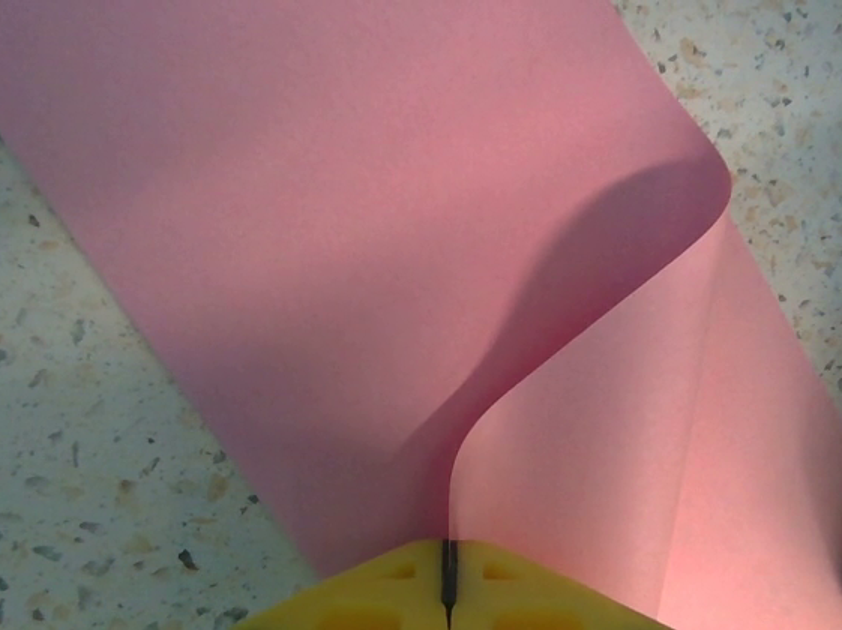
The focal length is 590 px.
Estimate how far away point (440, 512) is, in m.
0.098
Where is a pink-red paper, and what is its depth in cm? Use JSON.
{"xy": [421, 240], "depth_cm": 9.6}
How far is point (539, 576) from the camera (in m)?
0.076
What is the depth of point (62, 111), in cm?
8.6
